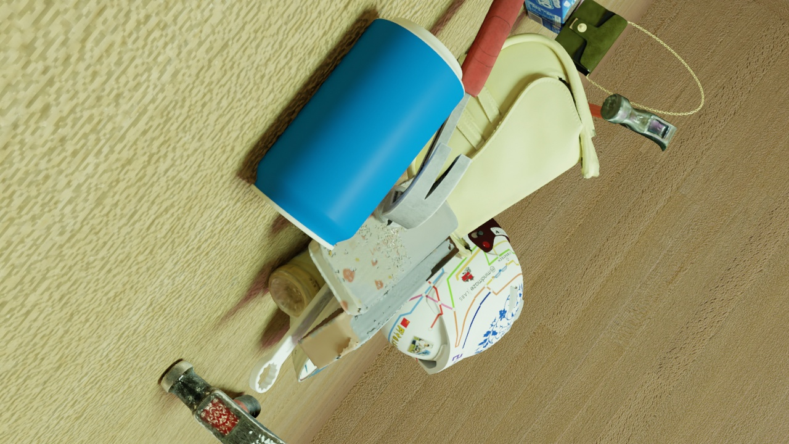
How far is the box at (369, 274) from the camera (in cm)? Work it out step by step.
Edges: (300, 346), (445, 201)
Real size ~ 19.9 cm
Size in pixels = sqrt((445 - 300)**2 + (346 - 201)**2) = 205 px
Focal length ~ 570 px
Distance from the camera = focal length * real size / size in pixels = 570 * 19.9 / 205 = 55.3 cm
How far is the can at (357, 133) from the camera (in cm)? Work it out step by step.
Edges: (435, 38), (288, 221)
Real size ~ 15.7 cm
Size in pixels = sqrt((435 - 288)**2 + (221 - 38)**2) = 235 px
Distance from the camera = focal length * real size / size in pixels = 570 * 15.7 / 235 = 38.1 cm
